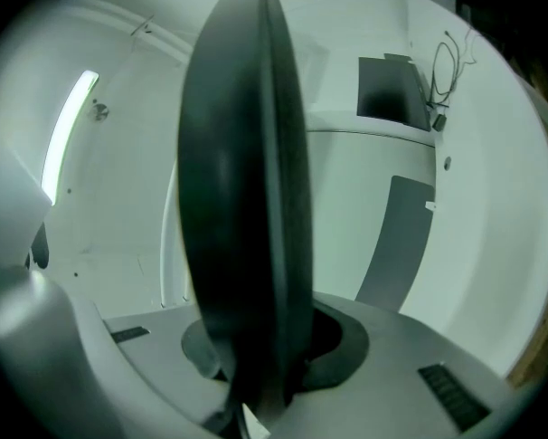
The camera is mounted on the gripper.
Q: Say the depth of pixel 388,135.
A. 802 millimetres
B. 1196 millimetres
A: A. 802 millimetres
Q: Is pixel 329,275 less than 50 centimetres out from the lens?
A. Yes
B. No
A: B. No
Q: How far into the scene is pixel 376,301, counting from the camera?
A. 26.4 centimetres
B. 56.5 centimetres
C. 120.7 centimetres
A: B. 56.5 centimetres
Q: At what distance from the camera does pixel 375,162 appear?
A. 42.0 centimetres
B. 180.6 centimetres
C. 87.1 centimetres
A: C. 87.1 centimetres
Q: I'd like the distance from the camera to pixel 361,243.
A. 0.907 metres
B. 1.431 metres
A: A. 0.907 metres
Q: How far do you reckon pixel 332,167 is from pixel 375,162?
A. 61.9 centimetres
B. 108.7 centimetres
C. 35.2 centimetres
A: C. 35.2 centimetres
